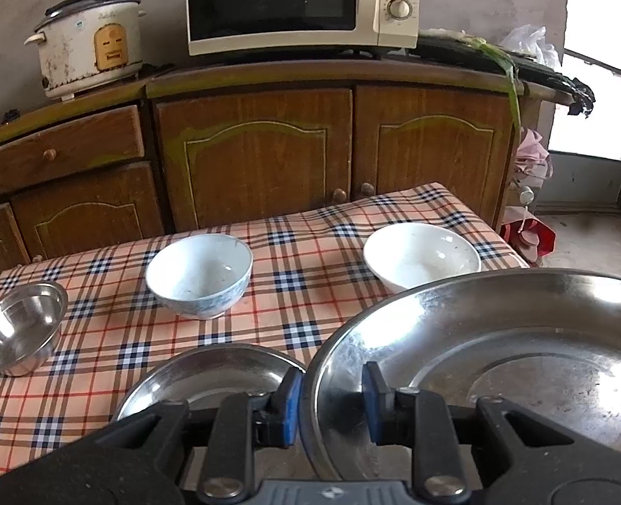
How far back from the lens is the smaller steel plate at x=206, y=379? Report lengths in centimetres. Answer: 35.4 cm
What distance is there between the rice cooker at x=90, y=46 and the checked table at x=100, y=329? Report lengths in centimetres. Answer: 64.4 cm
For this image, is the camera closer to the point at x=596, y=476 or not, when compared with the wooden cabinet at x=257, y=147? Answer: Yes
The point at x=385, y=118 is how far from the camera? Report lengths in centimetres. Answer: 69.5 cm
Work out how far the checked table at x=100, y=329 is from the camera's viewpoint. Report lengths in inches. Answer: 16.8 in
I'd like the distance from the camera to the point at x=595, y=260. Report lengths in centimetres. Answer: 127.7 cm
